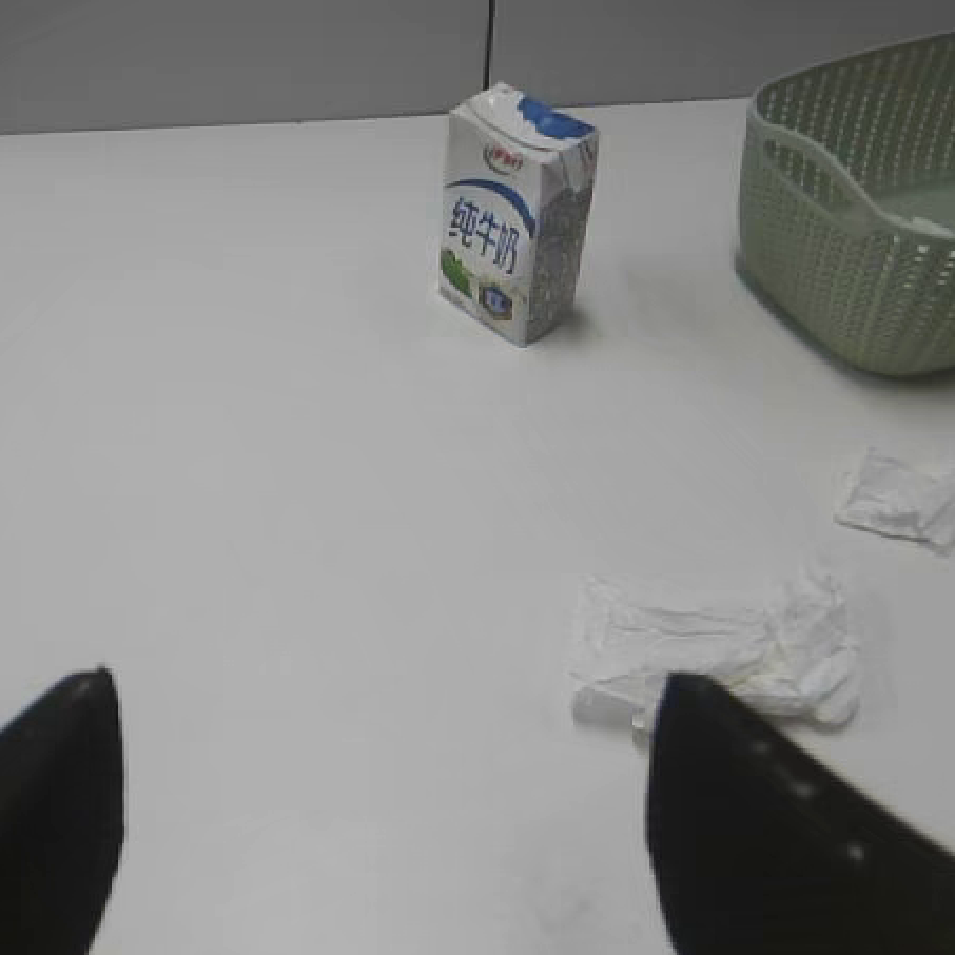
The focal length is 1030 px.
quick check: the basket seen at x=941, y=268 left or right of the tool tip right
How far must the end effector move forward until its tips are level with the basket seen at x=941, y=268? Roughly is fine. roughly 0.33 meters
